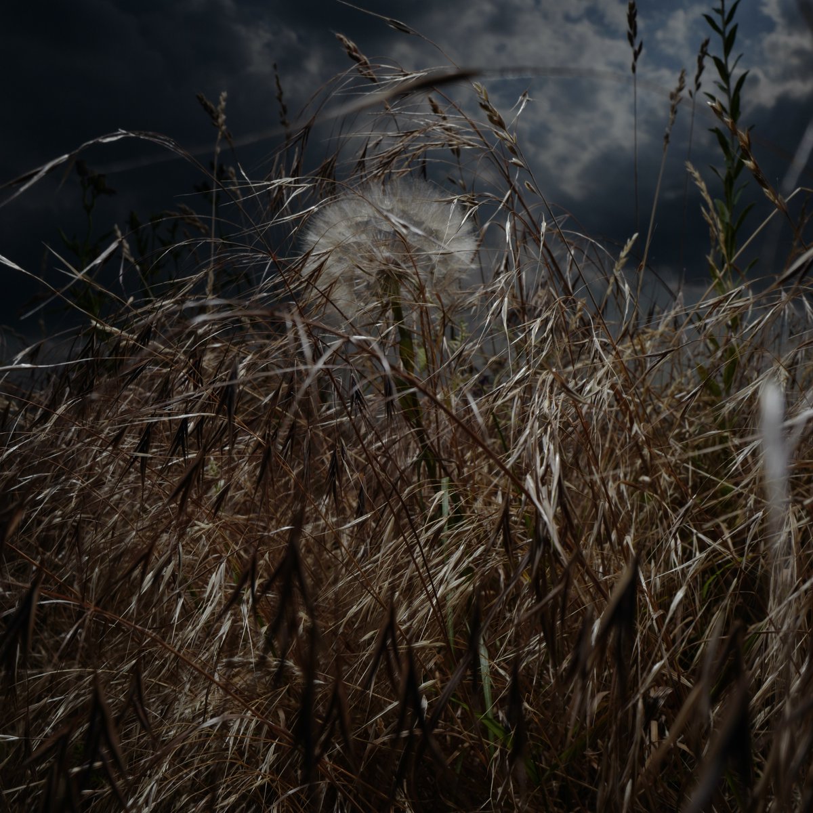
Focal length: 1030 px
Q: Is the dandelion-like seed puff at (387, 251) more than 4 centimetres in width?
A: yes
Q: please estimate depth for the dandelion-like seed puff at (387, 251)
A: ~46.8 centimetres
